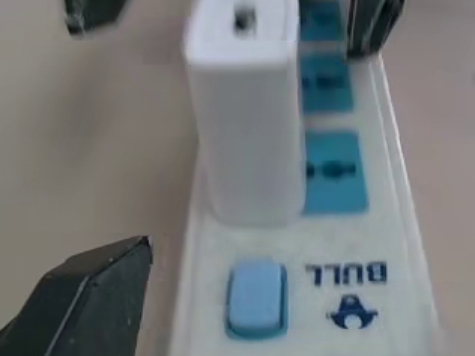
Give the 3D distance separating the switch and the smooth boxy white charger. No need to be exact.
4 cm.

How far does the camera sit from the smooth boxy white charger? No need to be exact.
12 cm.

